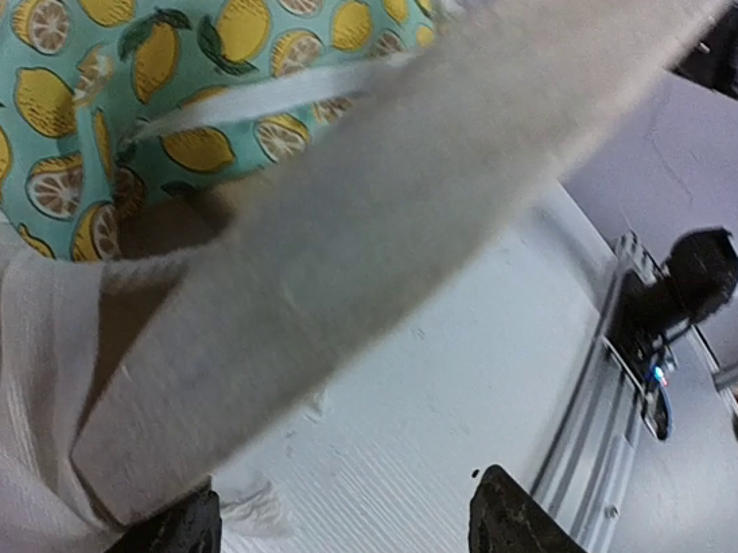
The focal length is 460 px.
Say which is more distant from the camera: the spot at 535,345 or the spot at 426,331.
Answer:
the spot at 535,345
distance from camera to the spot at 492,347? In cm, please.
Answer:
approximately 34.9 cm
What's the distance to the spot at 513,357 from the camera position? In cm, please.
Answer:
approximately 35.7 cm
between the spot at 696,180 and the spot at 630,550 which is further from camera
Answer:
the spot at 696,180
